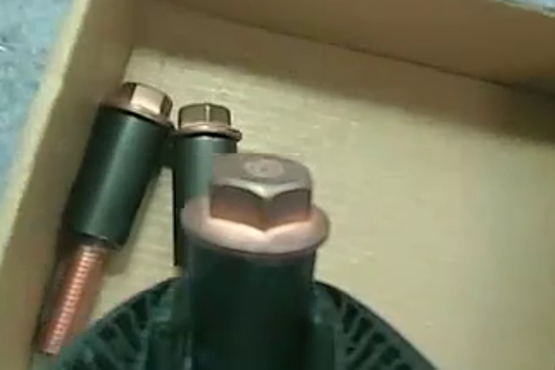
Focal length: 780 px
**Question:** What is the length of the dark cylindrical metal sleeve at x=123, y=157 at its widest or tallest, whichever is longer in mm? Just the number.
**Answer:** 35

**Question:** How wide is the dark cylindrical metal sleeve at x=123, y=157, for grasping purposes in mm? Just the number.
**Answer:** 18

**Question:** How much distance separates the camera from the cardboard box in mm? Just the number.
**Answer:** 239

